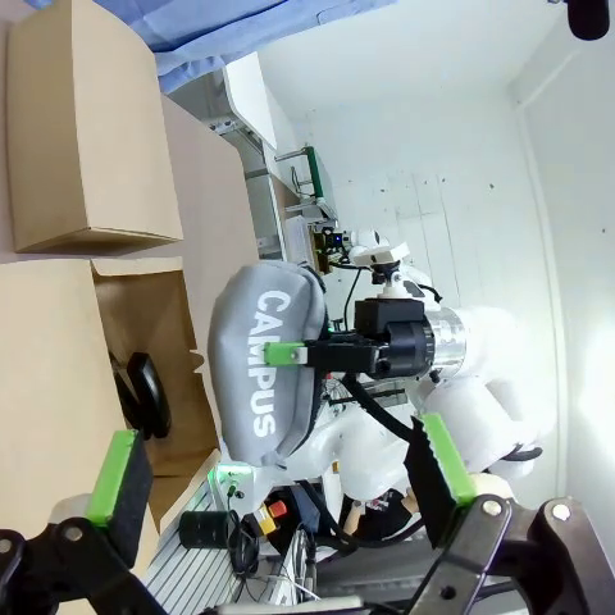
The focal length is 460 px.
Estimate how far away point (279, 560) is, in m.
1.177
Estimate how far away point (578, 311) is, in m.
2.708
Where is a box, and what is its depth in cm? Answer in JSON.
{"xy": [90, 163], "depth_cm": 36.1}
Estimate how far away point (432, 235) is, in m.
3.384
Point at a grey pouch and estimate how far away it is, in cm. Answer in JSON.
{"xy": [272, 301], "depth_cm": 44.8}
